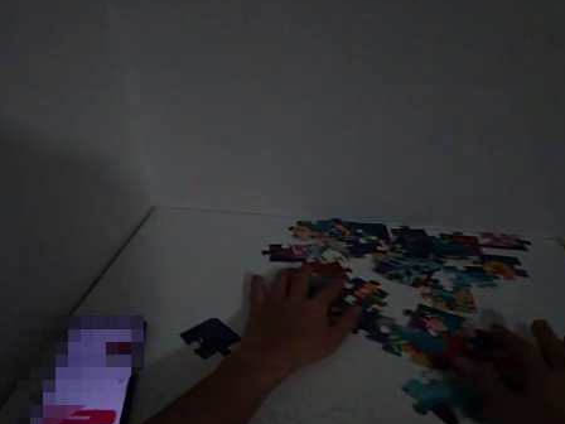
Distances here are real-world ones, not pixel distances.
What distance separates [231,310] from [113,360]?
140 millimetres

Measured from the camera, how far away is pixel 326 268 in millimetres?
488

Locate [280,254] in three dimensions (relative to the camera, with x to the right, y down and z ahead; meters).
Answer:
(-0.004, 0.074, 0.515)

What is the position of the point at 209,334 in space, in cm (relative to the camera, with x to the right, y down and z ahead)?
(-7.4, 16.6, 38.0)

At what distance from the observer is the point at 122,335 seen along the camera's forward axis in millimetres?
364

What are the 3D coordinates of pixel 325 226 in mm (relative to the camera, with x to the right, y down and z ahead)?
(58, 30, 581)

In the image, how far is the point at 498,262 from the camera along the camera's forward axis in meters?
0.539

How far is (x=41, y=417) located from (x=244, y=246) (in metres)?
0.333

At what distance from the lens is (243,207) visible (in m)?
0.602

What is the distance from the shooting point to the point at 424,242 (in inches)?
22.39

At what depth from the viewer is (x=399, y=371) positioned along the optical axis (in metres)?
0.362

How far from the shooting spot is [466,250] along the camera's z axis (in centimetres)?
55.8

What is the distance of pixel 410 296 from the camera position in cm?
46.1

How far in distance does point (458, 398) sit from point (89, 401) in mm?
314

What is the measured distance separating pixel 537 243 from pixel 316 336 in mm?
393

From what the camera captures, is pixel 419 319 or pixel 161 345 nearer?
pixel 161 345

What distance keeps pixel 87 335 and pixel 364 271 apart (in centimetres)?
33.5

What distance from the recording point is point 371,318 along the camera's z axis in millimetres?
422

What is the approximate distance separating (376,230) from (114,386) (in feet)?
1.413
